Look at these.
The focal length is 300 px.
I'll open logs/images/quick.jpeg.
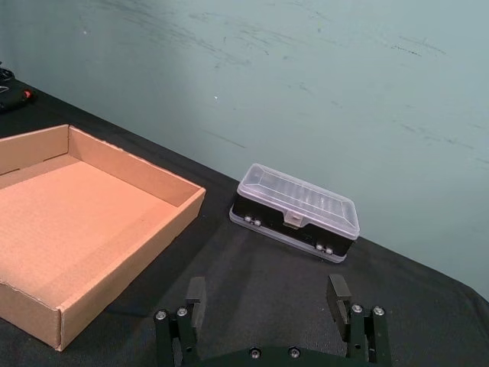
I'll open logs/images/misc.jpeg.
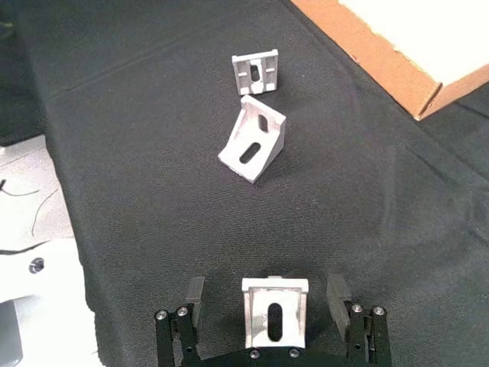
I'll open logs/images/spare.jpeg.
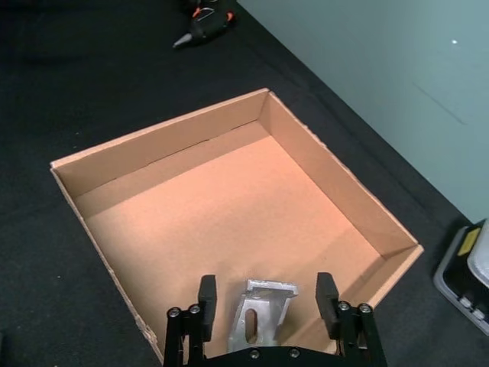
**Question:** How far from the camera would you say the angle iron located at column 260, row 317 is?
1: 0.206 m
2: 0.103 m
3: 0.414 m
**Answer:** 1

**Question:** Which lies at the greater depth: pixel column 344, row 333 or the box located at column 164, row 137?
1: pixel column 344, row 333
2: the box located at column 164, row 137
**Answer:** 2

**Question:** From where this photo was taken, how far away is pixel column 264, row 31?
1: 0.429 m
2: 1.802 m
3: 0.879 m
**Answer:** 1

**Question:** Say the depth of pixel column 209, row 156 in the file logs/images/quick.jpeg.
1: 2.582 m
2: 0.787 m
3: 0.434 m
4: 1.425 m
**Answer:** 2

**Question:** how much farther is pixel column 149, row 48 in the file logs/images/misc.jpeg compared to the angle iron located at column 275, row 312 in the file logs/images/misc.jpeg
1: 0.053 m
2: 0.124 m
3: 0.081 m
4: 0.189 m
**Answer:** 2

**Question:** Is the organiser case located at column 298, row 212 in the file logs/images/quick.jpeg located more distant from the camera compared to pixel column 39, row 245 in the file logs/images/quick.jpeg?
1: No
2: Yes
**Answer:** 2

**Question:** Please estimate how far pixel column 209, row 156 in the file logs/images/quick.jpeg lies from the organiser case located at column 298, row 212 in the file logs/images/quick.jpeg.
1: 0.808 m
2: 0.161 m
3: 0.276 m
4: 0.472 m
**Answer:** 4

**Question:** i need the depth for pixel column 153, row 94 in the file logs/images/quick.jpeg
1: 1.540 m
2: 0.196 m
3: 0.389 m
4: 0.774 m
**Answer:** 4

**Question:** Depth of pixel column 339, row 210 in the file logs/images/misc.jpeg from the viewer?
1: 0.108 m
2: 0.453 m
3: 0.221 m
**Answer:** 3

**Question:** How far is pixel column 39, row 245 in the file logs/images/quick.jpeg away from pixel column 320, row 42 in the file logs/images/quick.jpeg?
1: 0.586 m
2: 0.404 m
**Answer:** 1

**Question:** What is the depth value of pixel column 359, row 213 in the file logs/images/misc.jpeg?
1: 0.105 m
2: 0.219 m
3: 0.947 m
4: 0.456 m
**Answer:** 2

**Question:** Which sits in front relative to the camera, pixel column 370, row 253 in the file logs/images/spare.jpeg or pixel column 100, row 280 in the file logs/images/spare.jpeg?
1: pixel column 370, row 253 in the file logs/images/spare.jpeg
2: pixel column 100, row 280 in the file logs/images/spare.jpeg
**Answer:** 2

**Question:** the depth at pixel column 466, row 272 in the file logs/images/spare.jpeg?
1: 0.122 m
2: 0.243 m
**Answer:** 2

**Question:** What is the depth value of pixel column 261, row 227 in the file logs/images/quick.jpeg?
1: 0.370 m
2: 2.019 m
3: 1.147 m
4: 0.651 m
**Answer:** 1

